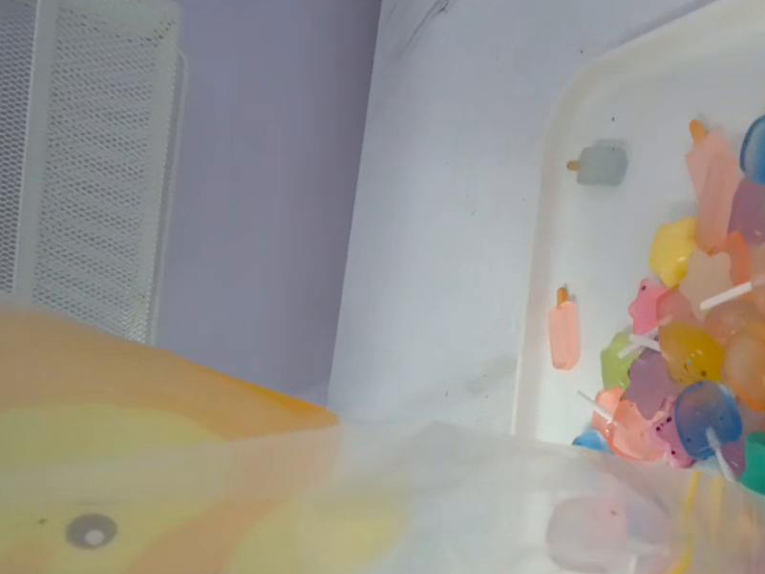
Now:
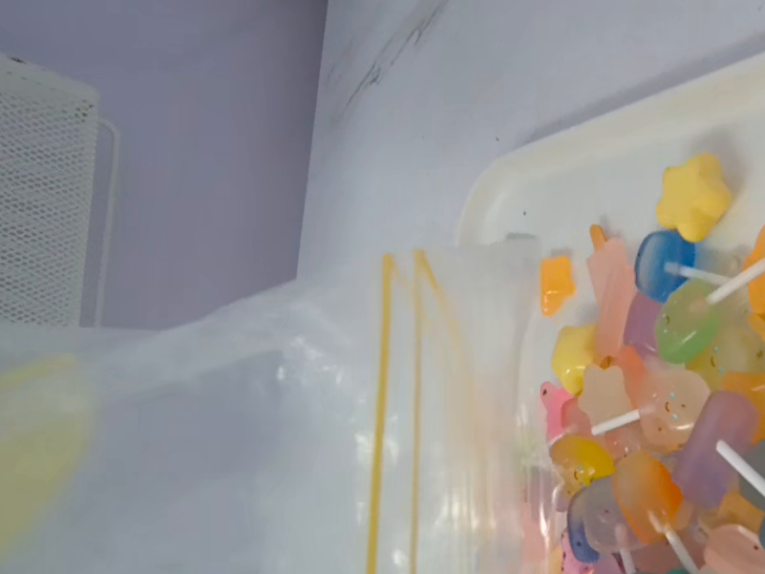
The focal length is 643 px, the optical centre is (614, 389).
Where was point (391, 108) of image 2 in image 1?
[460, 36]
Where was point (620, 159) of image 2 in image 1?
[722, 52]
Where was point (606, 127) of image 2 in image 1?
[710, 20]
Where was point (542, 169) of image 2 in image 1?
[635, 73]
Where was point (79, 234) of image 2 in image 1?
[160, 151]
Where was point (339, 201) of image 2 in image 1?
[402, 135]
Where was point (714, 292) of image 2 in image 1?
out of view
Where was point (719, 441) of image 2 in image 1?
out of view
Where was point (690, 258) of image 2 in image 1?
out of view
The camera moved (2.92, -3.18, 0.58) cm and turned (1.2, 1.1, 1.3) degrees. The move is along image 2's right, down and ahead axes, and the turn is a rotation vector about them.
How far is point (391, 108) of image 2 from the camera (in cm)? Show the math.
Match in image 1: (460, 36)
Lens distortion: small, but non-square pixels can throw off triangulation
Estimated depth ~ 38.6 cm
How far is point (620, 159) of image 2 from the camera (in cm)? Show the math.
Match in image 1: (722, 52)
Lens distortion: small, but non-square pixels can throw off triangulation
Estimated depth ~ 22.3 cm
